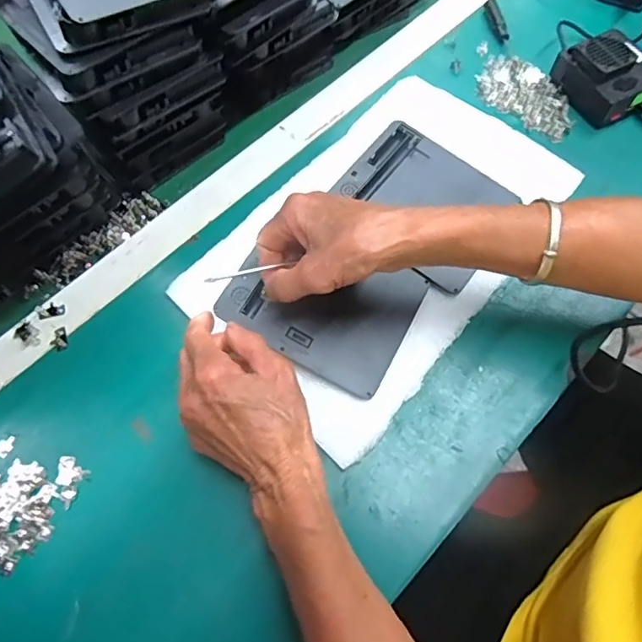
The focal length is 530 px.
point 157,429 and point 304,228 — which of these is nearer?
point 304,228

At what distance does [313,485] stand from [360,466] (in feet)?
0.202

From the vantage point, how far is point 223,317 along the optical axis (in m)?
0.396

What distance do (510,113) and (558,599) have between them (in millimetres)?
413

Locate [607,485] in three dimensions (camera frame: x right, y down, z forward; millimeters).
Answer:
(293, 167, 558)

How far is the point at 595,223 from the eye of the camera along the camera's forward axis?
0.312 meters

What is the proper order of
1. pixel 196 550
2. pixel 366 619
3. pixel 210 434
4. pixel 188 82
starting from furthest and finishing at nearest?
1. pixel 188 82
2. pixel 196 550
3. pixel 210 434
4. pixel 366 619

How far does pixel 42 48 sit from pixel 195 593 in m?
0.381

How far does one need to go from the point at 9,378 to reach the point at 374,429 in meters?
0.281

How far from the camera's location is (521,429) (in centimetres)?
37.8

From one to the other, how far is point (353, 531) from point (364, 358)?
0.117 m

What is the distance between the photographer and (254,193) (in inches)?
18.67

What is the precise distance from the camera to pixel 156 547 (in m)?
0.368

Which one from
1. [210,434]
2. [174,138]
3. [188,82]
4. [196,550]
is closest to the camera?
[210,434]

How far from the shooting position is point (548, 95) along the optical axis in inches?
19.33

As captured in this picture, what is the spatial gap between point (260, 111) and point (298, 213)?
23.0 cm

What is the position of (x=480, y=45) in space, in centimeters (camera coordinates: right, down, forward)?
(16.2, -27.9, 52.6)

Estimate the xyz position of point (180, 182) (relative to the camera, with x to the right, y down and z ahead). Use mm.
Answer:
(-132, -130, 490)

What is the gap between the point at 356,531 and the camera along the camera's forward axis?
35.1 centimetres

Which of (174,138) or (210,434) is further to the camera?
(174,138)

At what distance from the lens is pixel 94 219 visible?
1.513ft

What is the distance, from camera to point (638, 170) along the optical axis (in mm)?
477

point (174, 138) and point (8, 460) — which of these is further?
point (174, 138)
